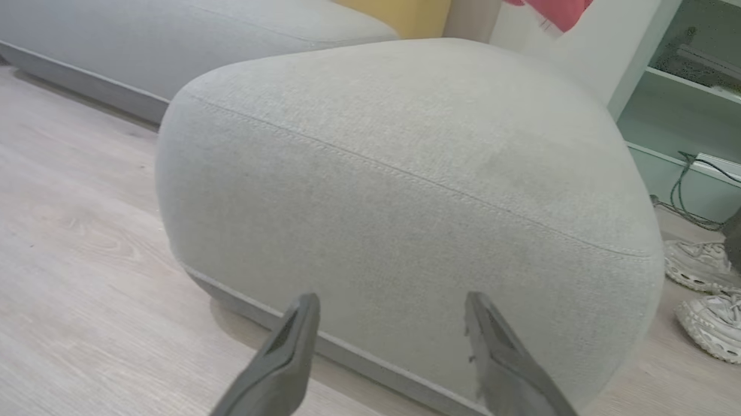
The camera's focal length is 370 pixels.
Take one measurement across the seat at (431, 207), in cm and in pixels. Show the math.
Actual span: about 54.6 cm
Opposite edges: (182, 87), (654, 315)
Span in the image = sqrt((654 - 182)^2 + (315 - 87)^2) = 524 px
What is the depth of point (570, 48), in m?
1.334
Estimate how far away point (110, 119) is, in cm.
102.1
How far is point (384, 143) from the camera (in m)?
0.359
